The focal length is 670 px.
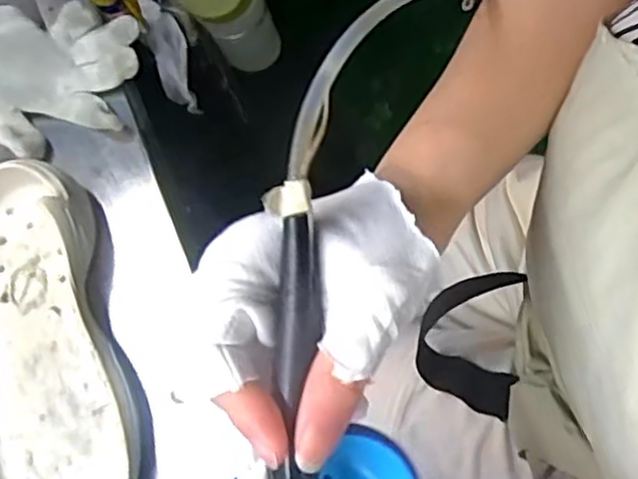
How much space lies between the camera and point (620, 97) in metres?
0.228

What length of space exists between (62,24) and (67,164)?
0.130 meters

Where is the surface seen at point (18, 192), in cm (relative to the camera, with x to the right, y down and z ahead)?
(-22.1, -3.6, 57.5)

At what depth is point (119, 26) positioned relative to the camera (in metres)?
0.613

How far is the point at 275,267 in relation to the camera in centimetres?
23.8

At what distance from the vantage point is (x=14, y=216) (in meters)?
0.571

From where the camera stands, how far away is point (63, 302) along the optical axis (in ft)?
1.775

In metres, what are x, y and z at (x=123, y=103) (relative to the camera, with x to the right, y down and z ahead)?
(-0.161, -0.119, 0.634)

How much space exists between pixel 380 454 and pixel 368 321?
6.9 centimetres

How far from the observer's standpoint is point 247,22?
0.730 metres

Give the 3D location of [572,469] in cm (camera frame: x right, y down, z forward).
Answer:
(14.8, 13.4, 36.8)

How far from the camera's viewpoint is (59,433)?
0.511m

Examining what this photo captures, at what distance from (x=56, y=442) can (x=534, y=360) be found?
332mm

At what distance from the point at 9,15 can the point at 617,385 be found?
0.585m

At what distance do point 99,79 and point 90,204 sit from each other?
11.8cm

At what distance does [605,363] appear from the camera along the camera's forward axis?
246 mm

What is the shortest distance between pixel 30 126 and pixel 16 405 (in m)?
0.230

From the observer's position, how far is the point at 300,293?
23.1cm
